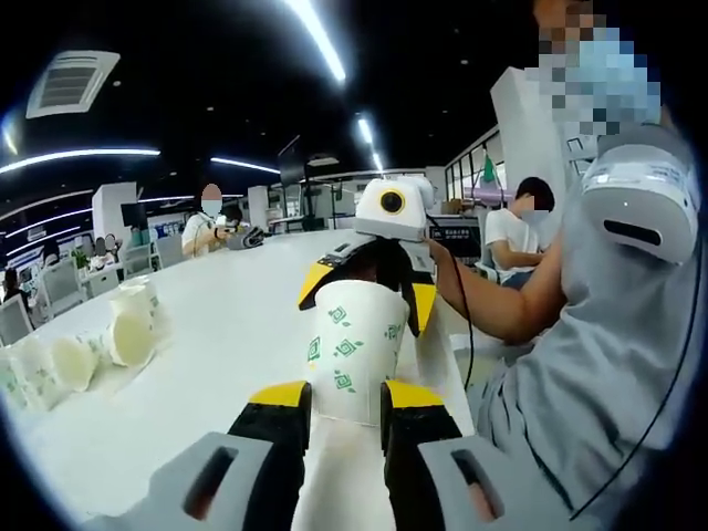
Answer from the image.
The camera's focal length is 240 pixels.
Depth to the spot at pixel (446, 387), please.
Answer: It's 17.5 centimeters away.
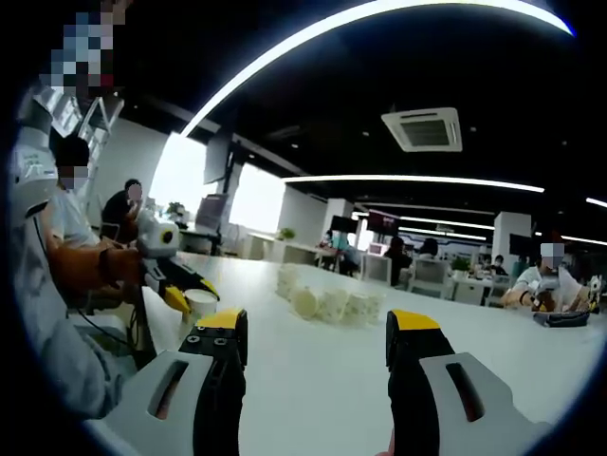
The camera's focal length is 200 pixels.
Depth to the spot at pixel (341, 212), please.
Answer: It's 601.4 centimeters away.
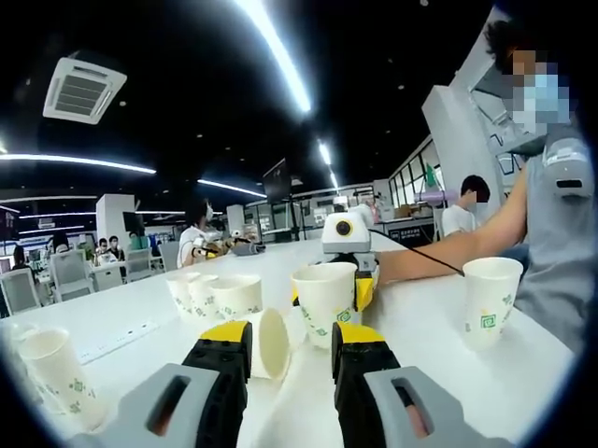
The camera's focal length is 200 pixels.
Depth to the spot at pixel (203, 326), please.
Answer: It's 26.0 centimeters away.
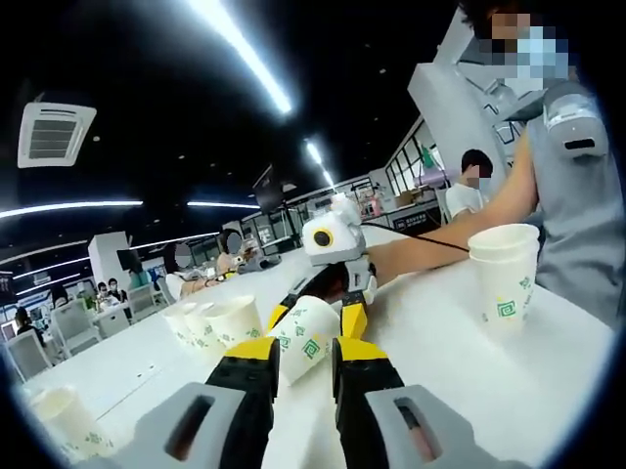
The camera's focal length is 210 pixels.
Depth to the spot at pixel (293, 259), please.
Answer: It's 116.4 centimeters away.
